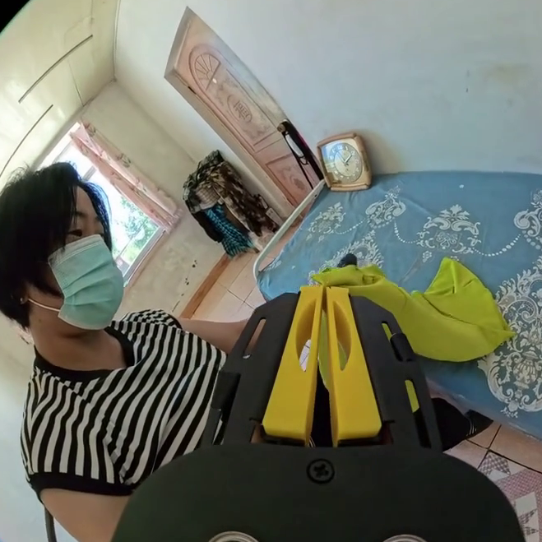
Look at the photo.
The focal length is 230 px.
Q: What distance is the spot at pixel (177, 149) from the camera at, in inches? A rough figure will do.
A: Its depth is about 112 in.
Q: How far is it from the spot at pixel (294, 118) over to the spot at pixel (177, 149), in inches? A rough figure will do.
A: Estimated: 85 in.
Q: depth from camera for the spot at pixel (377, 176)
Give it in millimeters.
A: Its depth is about 1256 mm.
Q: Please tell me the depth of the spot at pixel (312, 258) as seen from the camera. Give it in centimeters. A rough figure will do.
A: Close to 118 cm.
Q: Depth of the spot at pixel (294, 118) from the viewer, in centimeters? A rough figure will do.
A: Depth: 137 cm.
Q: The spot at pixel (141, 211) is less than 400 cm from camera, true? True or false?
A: True.
